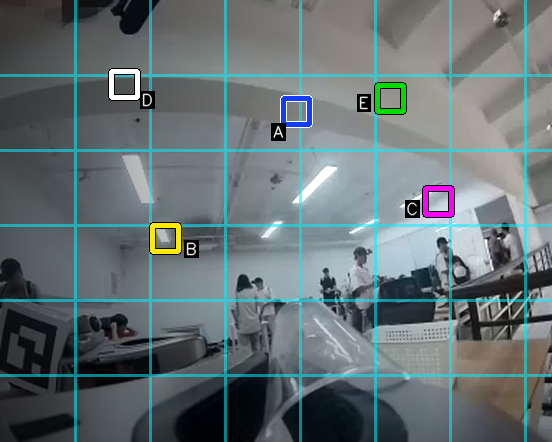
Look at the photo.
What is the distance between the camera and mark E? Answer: 150 cm.
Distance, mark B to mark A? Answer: 439 cm.
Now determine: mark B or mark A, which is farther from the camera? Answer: Mark B.
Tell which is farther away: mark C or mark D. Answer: Mark C.
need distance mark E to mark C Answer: 474 cm.
